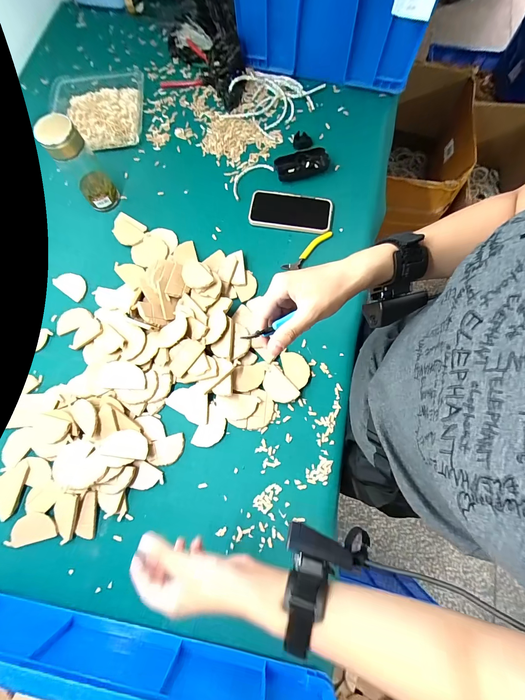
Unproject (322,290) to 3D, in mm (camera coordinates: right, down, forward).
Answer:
(58, -58, 281)

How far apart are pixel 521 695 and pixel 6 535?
2.065 feet

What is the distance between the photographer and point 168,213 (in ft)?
1.962

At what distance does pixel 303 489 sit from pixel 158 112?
0.859m

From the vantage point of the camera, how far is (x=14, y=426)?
496 mm

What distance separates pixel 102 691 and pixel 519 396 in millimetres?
484

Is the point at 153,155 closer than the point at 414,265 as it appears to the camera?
No

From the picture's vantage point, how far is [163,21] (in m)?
0.764

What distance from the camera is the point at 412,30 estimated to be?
20.92 inches

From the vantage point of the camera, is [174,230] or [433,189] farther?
[433,189]

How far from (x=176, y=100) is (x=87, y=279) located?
0.482 m

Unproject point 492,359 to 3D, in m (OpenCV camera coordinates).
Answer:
(0.136, 0.006, 0.170)

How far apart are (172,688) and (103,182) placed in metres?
0.827

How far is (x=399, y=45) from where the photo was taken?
556 mm

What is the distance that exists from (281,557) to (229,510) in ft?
0.333

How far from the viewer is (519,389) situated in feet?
0.508

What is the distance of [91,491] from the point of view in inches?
17.96

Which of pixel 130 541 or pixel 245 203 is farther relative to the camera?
pixel 245 203

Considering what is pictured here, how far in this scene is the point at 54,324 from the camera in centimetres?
55.7

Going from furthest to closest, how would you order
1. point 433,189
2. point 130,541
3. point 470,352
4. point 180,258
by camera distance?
1. point 433,189
2. point 180,258
3. point 130,541
4. point 470,352

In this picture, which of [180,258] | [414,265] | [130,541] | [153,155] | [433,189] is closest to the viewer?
[414,265]

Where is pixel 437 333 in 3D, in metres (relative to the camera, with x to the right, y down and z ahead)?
(0.137, -0.013, 0.227)

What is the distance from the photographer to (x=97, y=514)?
1.497ft
